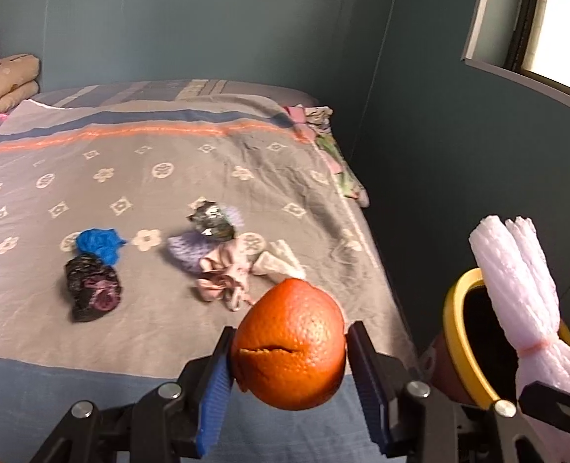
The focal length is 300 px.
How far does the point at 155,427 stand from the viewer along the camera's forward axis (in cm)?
5.8

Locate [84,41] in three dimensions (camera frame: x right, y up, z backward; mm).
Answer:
(-1201, 1184, -1250)

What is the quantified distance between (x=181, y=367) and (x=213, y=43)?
64.81 inches

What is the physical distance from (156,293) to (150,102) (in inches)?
28.22

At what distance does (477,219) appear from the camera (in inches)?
27.07

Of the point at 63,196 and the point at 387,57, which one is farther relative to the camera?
the point at 387,57

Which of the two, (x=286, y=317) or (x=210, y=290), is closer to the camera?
(x=286, y=317)

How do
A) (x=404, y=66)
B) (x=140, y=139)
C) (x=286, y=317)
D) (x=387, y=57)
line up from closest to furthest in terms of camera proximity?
1. (x=286, y=317)
2. (x=140, y=139)
3. (x=404, y=66)
4. (x=387, y=57)

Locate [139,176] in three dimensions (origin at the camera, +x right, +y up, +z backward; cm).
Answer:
(-28.6, 11.3, -54.0)

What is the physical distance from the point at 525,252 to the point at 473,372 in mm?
173

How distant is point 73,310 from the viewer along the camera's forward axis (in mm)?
281

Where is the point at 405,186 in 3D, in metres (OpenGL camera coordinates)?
(0.475, 0.184, -1.127)

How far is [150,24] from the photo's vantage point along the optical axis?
4.190 feet

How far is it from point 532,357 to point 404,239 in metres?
1.044

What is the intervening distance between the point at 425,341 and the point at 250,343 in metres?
0.941

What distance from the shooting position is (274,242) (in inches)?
16.51

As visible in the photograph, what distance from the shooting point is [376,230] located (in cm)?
136.4

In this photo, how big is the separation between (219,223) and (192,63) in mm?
1498

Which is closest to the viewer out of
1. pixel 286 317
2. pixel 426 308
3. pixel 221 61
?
pixel 286 317

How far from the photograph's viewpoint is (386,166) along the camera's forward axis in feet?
4.326

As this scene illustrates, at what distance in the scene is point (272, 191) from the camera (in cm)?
56.4

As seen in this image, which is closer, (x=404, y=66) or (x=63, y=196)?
(x=63, y=196)

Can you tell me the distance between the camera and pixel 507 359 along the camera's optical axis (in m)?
0.376
